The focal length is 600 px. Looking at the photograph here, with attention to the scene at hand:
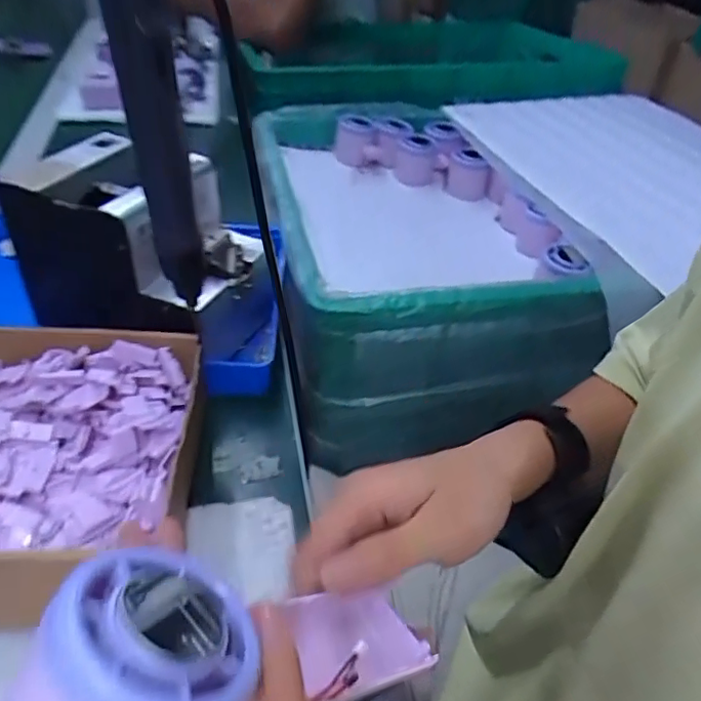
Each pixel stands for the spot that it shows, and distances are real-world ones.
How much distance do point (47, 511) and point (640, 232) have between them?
1.014 m

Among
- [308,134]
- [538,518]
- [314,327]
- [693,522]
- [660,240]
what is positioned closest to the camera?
[693,522]

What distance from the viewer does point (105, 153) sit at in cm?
50.3

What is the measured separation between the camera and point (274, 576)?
39.1 centimetres

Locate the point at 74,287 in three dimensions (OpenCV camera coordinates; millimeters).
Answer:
(-226, -52, 491)

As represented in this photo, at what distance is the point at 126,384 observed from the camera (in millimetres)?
438

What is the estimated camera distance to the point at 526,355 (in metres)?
0.613

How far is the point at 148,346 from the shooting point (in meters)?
0.454

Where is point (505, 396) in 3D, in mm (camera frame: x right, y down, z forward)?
(165, 49, 638)

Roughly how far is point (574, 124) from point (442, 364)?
607 mm

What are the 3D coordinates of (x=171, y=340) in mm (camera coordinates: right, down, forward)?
(-136, -7, 456)

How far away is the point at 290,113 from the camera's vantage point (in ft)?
2.702

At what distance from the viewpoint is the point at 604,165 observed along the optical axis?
101.4 centimetres

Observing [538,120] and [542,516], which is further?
[538,120]

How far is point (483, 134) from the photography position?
0.906 m

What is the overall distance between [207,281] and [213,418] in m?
0.112

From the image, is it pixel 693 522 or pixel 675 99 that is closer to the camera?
pixel 693 522

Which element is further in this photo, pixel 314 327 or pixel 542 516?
pixel 314 327

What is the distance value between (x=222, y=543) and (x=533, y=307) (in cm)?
36.1

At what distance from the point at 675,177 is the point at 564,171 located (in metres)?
0.209

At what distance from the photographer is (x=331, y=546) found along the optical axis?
0.869 ft

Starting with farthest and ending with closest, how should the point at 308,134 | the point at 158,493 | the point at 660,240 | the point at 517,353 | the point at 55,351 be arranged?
1. the point at 660,240
2. the point at 308,134
3. the point at 517,353
4. the point at 55,351
5. the point at 158,493

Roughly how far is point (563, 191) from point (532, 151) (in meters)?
0.095
